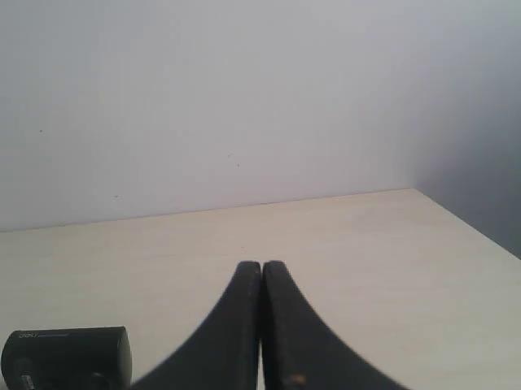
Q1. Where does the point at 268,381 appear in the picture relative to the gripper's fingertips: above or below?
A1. Below.

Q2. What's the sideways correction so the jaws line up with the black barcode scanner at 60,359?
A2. Left 150 mm.

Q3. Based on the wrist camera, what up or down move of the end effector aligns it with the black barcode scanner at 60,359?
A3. Down 165 mm.

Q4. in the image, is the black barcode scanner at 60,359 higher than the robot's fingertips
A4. No.

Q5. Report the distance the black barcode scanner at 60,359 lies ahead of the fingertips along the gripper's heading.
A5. 142 mm.

